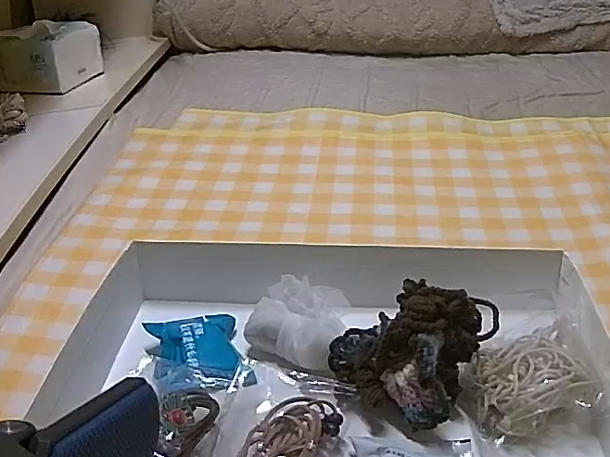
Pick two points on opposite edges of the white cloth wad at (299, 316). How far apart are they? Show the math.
Physical size ≈ 5.1 cm
Edge pixels: (282, 359), (313, 284)
Size in the image = √((313 − 282)² + (359 − 284)²) = 81 px
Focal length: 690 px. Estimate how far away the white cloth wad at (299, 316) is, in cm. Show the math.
Distance from the camera = focal length × physical size / size in the image = 690 × 5.1 / 81 = 43.4 cm
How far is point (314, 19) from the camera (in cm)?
98.0
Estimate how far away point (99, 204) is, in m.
0.595
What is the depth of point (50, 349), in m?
0.421
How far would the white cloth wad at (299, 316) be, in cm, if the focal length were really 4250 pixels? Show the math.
Distance from the camera = focal length × physical size / size in the image = 4250 × 5.1 / 81 = 267.6 cm
